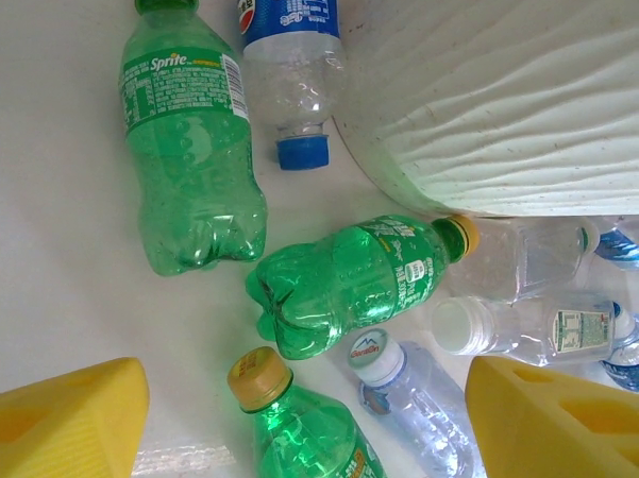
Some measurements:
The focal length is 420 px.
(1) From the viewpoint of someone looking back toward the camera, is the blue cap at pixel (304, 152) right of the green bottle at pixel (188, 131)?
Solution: no
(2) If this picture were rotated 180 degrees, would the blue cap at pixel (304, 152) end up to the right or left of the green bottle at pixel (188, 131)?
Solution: left
